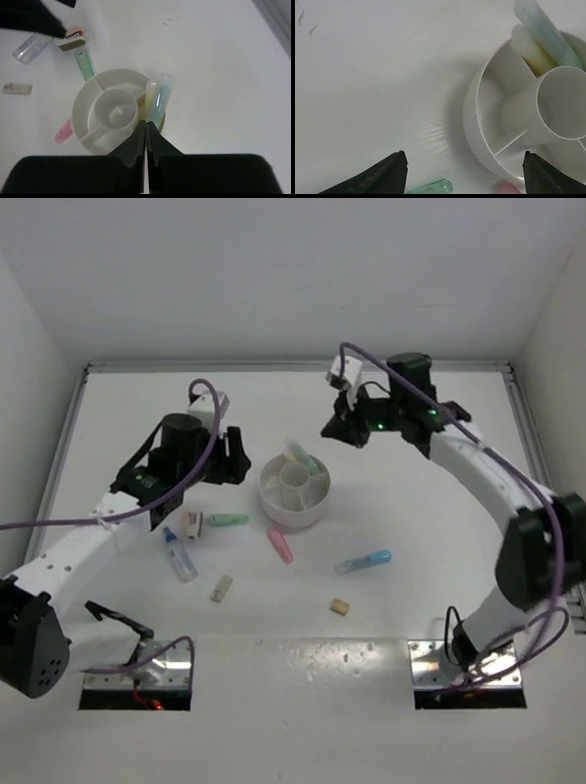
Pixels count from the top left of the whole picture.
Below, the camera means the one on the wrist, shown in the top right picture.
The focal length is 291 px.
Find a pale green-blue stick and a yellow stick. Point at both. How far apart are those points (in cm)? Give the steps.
Pale green-blue stick: at (552, 29), depth ≈ 25.2 cm
Yellow stick: at (531, 52), depth ≈ 25.9 cm
Offset in the image plane ≈ 2.5 cm
Depth offset = 25.9 - 25.2 = 0.7 cm
Total distance = √(offset in the image plane² + depth offset²) = √(2.5² + 0.7²) = 2.6 cm
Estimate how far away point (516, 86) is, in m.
0.30
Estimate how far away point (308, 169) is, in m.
0.29
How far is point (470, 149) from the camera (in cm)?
33.4
